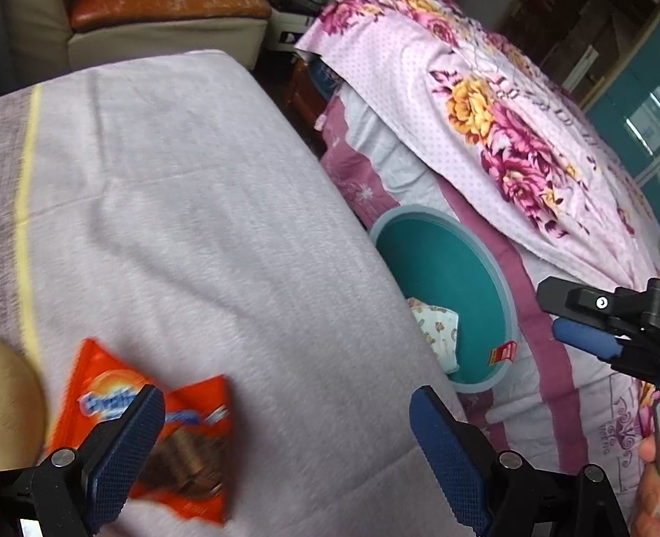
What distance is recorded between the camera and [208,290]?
0.202m

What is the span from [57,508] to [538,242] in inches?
20.05

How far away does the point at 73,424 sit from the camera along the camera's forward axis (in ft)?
0.353

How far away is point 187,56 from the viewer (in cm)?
34.0

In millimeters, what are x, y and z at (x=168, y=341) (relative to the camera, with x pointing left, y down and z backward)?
(94, 41, -176)

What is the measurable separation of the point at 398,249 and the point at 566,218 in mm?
249

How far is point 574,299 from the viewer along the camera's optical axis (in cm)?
14.1

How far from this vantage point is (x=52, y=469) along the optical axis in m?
0.049

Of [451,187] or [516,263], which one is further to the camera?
[451,187]

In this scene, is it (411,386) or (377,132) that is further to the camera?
(377,132)

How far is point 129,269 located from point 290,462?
0.155 metres

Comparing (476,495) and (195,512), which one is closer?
(476,495)

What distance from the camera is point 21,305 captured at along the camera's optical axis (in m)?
0.145

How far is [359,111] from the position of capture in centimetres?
62.7

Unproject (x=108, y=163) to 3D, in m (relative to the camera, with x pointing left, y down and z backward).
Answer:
(0.174, -0.090, -0.220)

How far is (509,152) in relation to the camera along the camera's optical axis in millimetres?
428

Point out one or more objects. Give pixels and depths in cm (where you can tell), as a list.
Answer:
- sofa [162, 5]
- orange snack wrapper [191, 415]: 13.2 cm
- bin [503, 294]: 42.0 cm
- floral-quilted bed [514, 125]: 44.1 cm
- lilac tablecloth [196, 219]: 22.5 cm

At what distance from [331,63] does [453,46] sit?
263 mm
